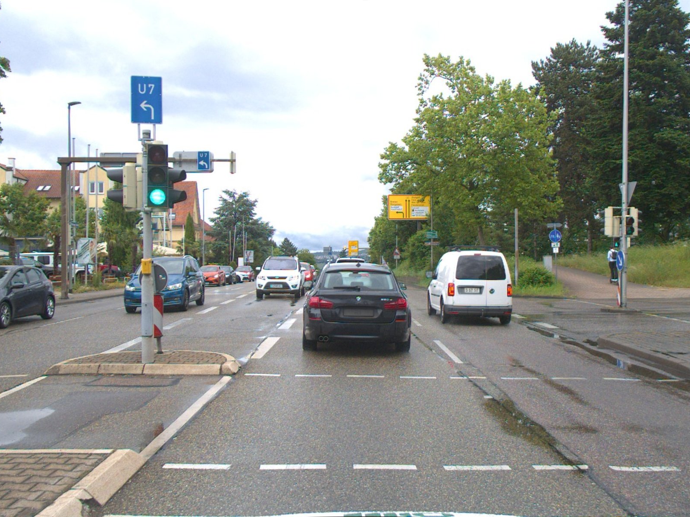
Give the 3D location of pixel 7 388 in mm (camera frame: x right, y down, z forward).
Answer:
(-4007, 1475, 8372)

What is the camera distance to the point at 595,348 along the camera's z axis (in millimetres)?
12689

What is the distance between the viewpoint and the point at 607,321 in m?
17.5

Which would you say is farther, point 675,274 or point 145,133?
point 675,274

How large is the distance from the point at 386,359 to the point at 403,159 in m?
34.1

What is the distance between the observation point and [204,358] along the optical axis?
9.88 meters

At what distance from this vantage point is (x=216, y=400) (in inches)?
299

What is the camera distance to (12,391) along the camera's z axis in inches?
322

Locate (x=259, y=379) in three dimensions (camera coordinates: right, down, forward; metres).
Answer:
(-1.09, 1.49, 8.98)

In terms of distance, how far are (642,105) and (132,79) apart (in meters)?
42.1

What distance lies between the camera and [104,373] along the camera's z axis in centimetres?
918

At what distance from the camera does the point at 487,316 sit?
17.3 m

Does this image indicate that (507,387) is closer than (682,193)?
Yes

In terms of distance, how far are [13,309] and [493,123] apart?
28859 mm

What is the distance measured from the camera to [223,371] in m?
9.34

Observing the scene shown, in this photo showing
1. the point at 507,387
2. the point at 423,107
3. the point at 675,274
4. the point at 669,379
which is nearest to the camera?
the point at 507,387

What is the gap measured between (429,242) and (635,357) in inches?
1447

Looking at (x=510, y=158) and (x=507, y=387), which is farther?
(x=510, y=158)

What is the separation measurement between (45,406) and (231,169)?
74.3 ft

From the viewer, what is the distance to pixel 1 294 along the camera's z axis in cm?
1683

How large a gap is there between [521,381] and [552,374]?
88 cm

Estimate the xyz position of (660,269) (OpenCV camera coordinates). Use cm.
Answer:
(1669, 55, 3638)

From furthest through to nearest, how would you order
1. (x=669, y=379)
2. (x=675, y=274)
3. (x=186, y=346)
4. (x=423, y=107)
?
(x=423, y=107) → (x=675, y=274) → (x=186, y=346) → (x=669, y=379)
